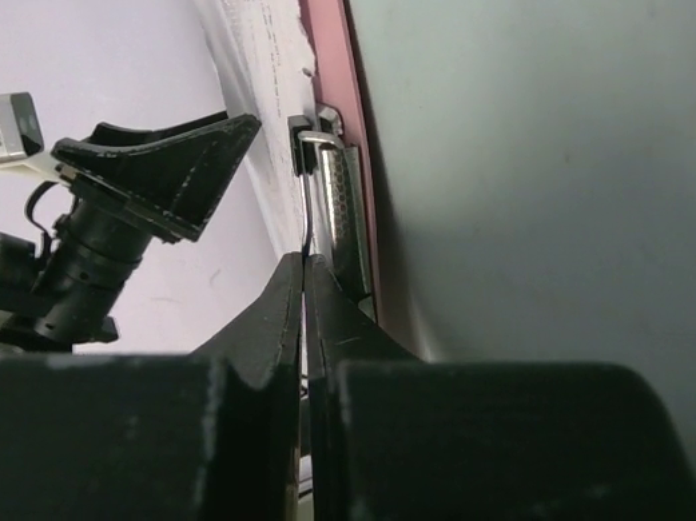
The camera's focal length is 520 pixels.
Q1. The distance from the gripper fingertips to the clip at (322, 147) is what? Roughly is fine.
A1. 3 cm

